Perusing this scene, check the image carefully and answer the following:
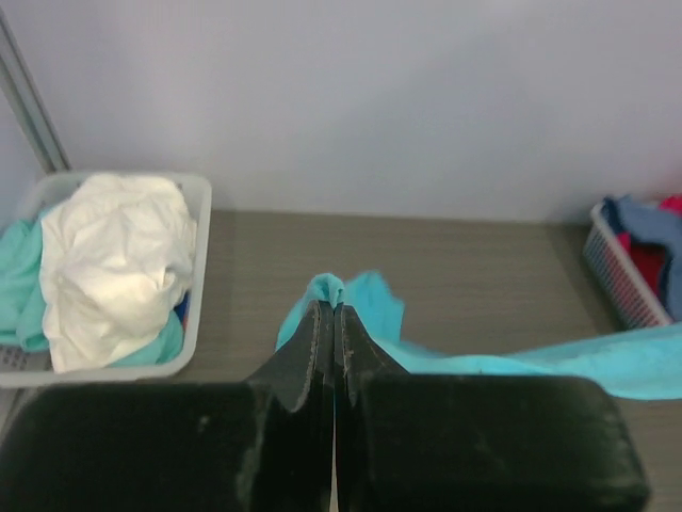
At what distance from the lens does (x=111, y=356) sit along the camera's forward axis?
0.495m

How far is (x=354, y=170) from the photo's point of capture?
74.4cm

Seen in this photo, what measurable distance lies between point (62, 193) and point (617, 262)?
3.086 ft

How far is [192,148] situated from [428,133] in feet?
1.281

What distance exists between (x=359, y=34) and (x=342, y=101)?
102 millimetres

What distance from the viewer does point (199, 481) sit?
0.095 ft

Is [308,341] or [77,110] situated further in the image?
[77,110]

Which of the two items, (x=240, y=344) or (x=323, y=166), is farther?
(x=323, y=166)

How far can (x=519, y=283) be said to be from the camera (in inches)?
30.92

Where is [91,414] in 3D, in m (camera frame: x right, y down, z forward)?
(-0.019, 0.012, 0.032)

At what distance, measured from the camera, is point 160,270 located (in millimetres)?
488

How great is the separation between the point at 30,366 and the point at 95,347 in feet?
0.284

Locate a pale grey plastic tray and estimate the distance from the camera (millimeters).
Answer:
[200, 245], 607 millimeters

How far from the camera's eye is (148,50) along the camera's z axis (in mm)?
552

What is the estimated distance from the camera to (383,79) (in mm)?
614

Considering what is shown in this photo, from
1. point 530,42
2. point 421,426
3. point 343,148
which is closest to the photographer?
point 421,426

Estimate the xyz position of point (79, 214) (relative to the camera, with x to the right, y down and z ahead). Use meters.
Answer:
(-0.350, -0.058, 0.553)

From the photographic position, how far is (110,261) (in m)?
0.483
